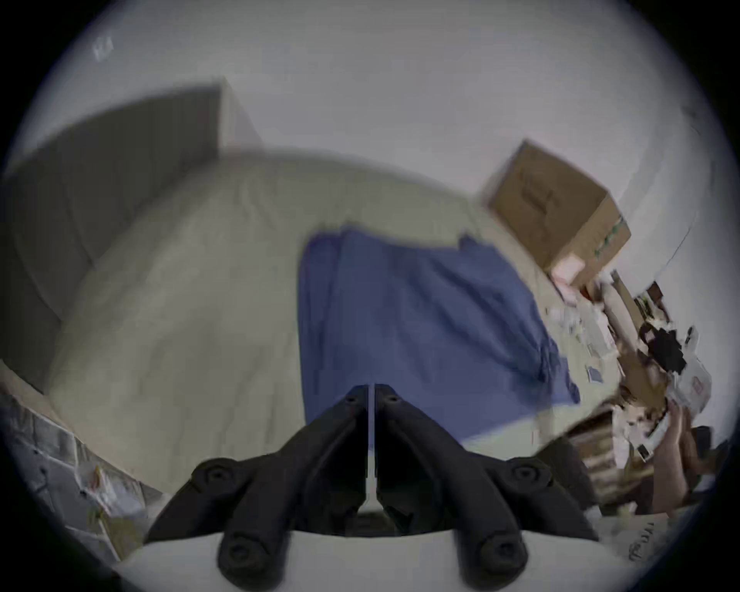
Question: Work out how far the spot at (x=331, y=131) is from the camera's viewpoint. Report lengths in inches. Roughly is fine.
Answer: Around 32 inches.

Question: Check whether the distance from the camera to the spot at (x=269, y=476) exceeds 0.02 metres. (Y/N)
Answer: Y

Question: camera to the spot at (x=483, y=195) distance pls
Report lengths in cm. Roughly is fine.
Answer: The depth is 107 centimetres.

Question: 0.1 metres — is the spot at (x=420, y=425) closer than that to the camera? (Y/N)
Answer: Y

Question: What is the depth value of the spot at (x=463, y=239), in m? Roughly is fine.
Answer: 0.57 metres, roughly.

